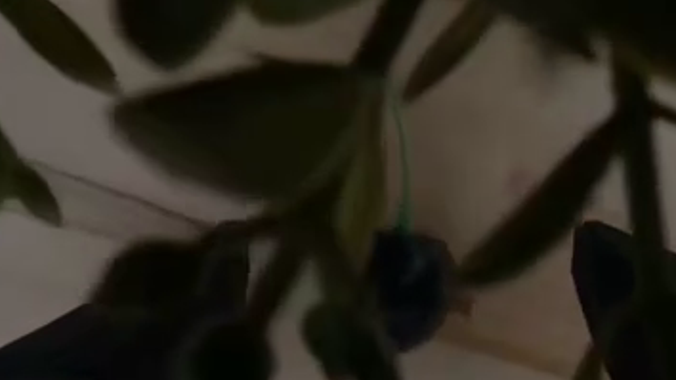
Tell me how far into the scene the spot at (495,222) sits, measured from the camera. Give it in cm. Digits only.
13.2
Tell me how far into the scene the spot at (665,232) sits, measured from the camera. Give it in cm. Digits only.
13.0
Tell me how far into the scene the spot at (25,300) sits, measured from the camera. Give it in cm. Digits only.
14.1
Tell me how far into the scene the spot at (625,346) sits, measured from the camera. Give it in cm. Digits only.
9.0
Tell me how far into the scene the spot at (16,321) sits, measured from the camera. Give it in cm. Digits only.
14.1
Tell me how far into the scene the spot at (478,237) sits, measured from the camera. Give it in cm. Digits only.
13.3
